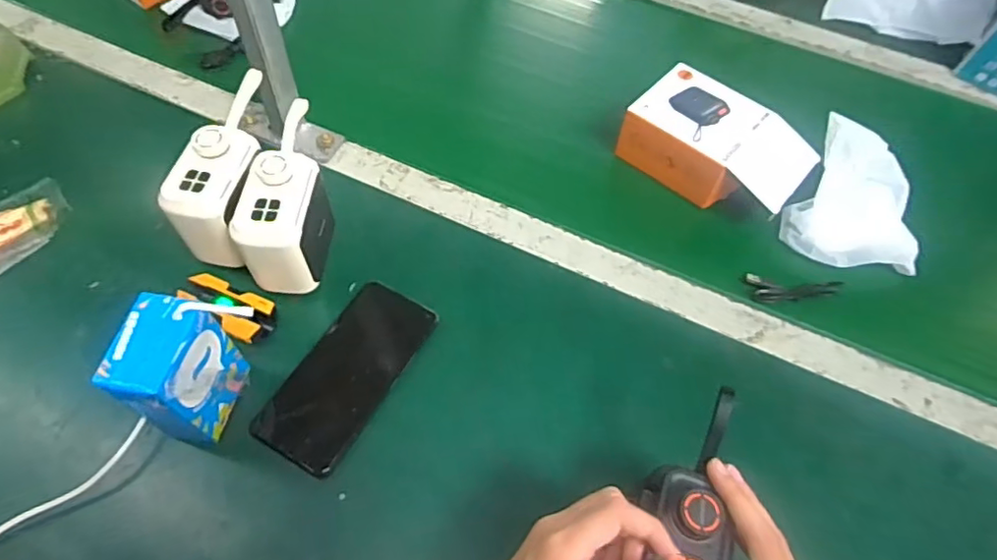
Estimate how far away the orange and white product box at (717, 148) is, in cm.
57.9
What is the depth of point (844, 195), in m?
0.508
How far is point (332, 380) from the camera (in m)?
0.458
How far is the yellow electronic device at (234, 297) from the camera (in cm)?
47.7
